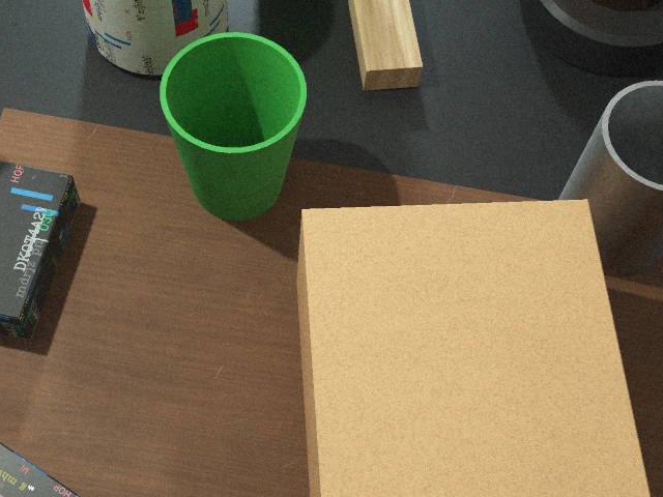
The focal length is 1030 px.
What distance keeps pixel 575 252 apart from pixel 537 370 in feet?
0.21

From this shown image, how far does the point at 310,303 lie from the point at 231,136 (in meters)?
0.16

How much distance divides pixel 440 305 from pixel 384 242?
4.0 centimetres

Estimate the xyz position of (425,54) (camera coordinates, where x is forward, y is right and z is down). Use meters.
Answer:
(0.642, 0.058, -0.121)

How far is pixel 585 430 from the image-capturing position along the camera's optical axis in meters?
0.45

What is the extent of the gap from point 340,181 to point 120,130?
133mm

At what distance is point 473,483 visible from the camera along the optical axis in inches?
17.14

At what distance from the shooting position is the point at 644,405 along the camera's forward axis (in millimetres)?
545

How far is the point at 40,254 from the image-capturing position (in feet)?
1.74

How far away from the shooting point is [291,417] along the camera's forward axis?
0.53 metres

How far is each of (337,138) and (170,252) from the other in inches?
4.80

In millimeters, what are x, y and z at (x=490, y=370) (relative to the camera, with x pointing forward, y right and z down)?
(459, 71, 54)

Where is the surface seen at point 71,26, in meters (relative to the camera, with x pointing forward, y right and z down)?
(0.636, -0.161, -0.138)

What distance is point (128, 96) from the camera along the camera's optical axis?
2.017ft

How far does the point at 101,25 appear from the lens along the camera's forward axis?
1.935 feet

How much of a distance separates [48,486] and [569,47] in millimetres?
394

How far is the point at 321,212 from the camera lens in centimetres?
49.0

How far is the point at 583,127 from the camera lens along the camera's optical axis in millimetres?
624
